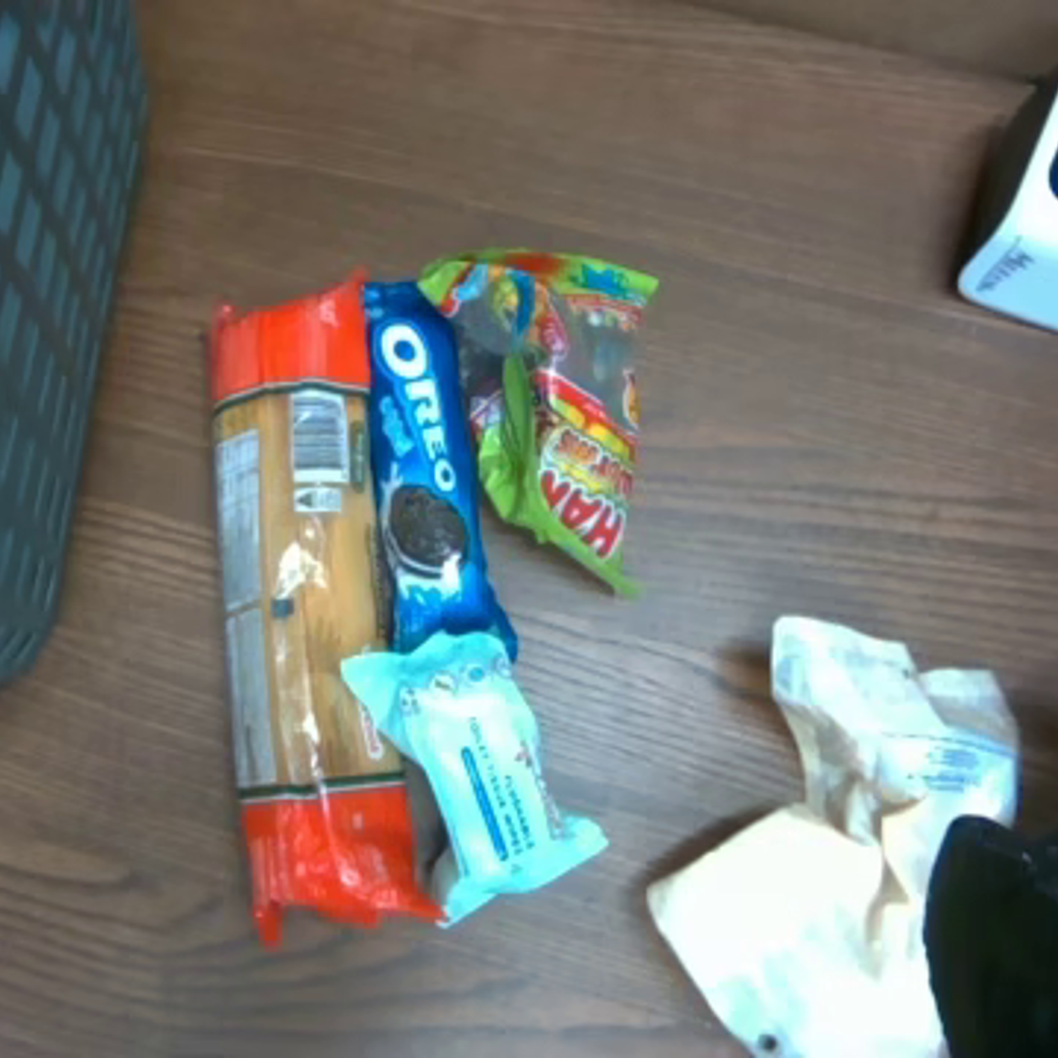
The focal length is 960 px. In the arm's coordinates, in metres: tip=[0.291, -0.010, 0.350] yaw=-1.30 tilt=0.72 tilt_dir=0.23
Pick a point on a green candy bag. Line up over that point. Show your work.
Green candy bag: pixel (545, 310)
Where the gripper would land: (377, 810)
Error right in the image ≈ 0.071 m
Error up in the image ≈ 0.219 m
Image right, in the arm's axes = (cos(yaw), sin(yaw)) = (cos(-1.30), sin(-1.30)) = (0.267, -0.964)
Image up, in the arm's axes = (-sin(yaw), cos(yaw)) = (0.964, 0.267)
Move = error right * image right + error up * image up = 0.071 * (0.267, -0.964) + 0.219 * (0.964, 0.267) = (0.230, -0.010) m
Goal = tip + move = (0.291, -0.010) + (0.230, -0.010) = (0.521, -0.020) m
Distance to move = sqrt(0.230^2 + (-0.010)^2) = 0.230 m
Lined up already (within 0.02 m)? 0.230 >= 0.02, so no
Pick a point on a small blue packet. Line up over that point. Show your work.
Small blue packet: pixel (421, 456)
Where the gripper would land: (377, 810)
Error right in the image ≈ 0.017 m
Error up in the image ≈ 0.159 m
Image right, in the arm's axes = (cos(yaw), sin(yaw)) = (cos(-1.30), sin(-1.30)) = (0.267, -0.964)
Image up, in the arm's axes = (-sin(yaw), cos(yaw)) = (0.964, 0.267)
Move = error right * image right + error up * image up = 0.017 * (0.267, -0.964) + 0.159 * (0.964, 0.267) = (0.158, 0.026) m
Goal = tip + move = (0.291, -0.010) + (0.158, 0.026) = (0.449, 0.016) m
Distance to move = sqrt(0.158^2 + 0.026^2) = 0.160 m
Lined up already (within 0.02 m)? 0.160 >= 0.02, so no
